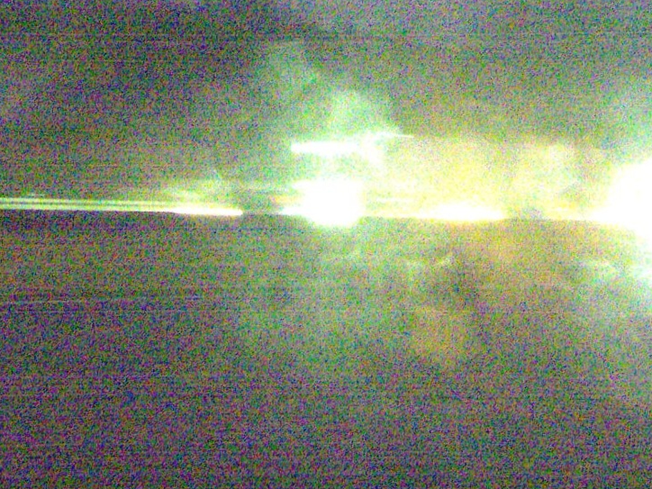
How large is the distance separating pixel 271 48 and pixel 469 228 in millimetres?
39065

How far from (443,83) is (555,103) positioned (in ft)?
53.1

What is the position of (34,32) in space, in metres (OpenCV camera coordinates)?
(-14.67, -10.23, 43.59)

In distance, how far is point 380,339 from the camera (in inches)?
366

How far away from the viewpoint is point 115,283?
13.9 m

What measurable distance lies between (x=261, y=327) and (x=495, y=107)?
53383 millimetres

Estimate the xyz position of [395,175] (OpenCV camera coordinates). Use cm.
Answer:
(293, -281, 3742)

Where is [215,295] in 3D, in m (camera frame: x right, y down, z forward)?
(-1.57, 0.70, 12.56)

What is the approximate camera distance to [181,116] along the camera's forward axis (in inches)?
1710

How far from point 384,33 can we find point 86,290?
4918 cm

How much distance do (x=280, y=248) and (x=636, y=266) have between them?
362 inches

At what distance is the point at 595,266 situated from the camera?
65.5ft

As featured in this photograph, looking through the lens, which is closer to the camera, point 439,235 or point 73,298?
point 73,298

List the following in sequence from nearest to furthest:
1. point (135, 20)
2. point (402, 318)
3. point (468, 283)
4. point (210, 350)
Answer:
point (210, 350)
point (402, 318)
point (468, 283)
point (135, 20)

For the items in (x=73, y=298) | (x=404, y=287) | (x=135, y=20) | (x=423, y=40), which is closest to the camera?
(x=73, y=298)

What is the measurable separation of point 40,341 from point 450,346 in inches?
156

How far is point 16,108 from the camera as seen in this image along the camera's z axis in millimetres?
39544

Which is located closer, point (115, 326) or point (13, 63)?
point (115, 326)

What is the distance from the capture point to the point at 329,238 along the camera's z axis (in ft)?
53.4

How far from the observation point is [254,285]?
1504cm

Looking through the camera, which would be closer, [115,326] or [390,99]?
[115,326]

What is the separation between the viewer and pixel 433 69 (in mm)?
62487

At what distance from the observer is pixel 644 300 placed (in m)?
13.1
